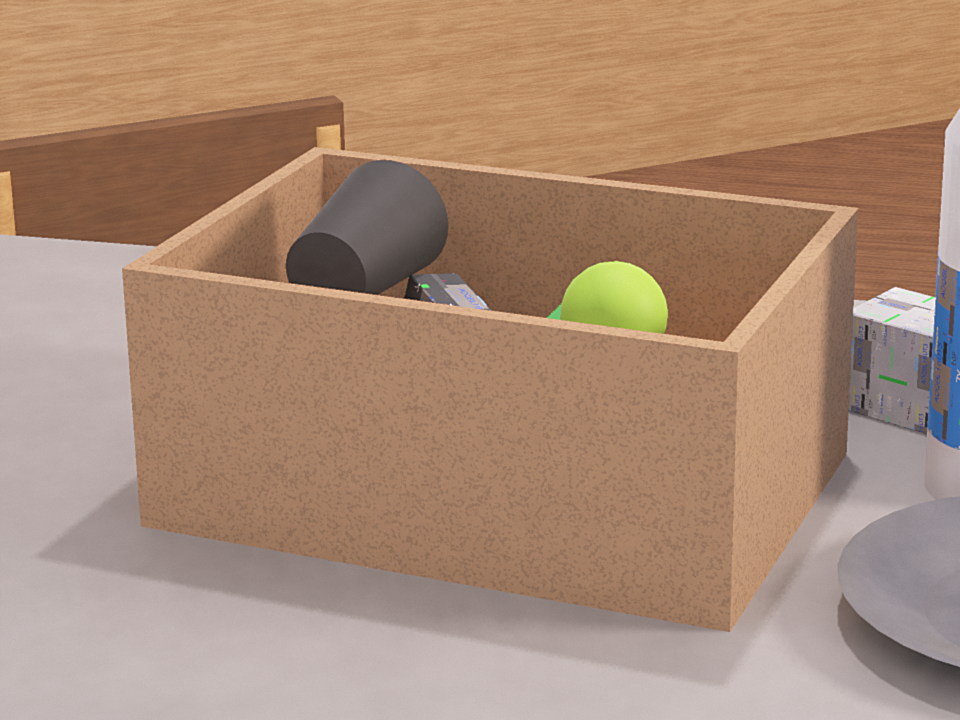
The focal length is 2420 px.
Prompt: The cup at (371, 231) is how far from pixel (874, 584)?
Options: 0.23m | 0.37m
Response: 0.37m

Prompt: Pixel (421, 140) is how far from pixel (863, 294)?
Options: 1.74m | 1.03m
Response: 1.03m

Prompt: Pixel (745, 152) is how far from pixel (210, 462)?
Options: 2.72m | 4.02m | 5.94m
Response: 4.02m

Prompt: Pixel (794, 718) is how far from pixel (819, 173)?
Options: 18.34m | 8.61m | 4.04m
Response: 4.04m

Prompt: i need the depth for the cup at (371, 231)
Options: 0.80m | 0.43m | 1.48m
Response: 1.48m

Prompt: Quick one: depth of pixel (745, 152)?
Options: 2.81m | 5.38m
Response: 5.38m

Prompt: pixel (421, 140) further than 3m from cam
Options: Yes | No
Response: Yes

